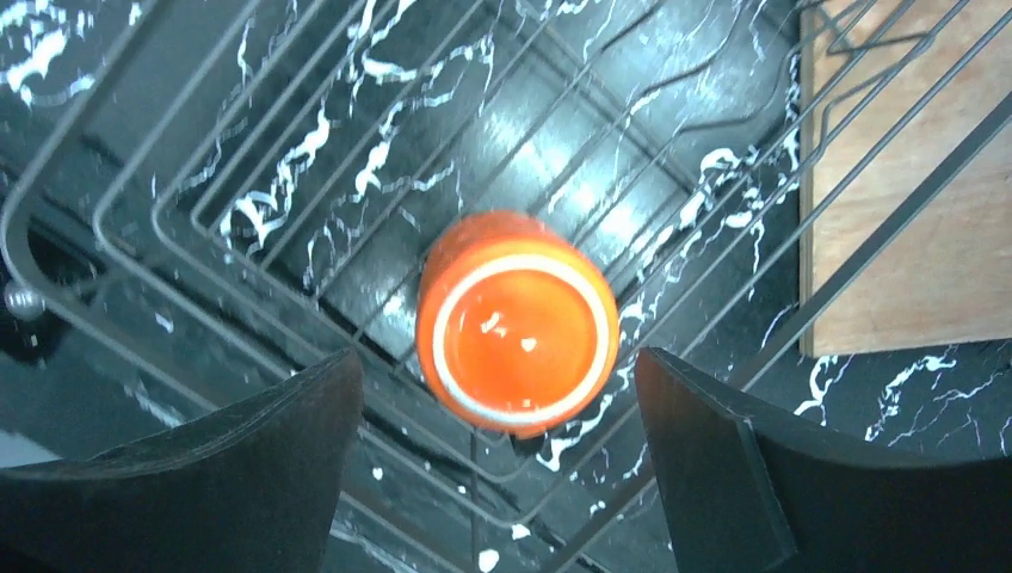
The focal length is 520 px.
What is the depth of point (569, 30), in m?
0.283
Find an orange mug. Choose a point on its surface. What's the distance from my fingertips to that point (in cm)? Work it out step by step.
Where the fingertips would meet: at (500, 358), depth: about 14.9 cm
Orange mug: at (518, 313), depth: about 19.0 cm
Forward = object depth - fingertip depth = 19.0 - 14.9 = 4.1 cm
Right of the fingertips: about 0.6 cm
Down from the fingertips: about -1.1 cm
Total distance = sqrt(forward^2 + right^2 + down^2) = sqrt(4.1^2 + 0.6^2 + (-1.1)^2) = 4.3 cm
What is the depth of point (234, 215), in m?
0.283
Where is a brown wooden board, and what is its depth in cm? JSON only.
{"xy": [929, 297], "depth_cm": 30.9}
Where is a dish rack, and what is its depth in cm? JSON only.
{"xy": [202, 256], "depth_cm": 28.6}
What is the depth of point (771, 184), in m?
0.305
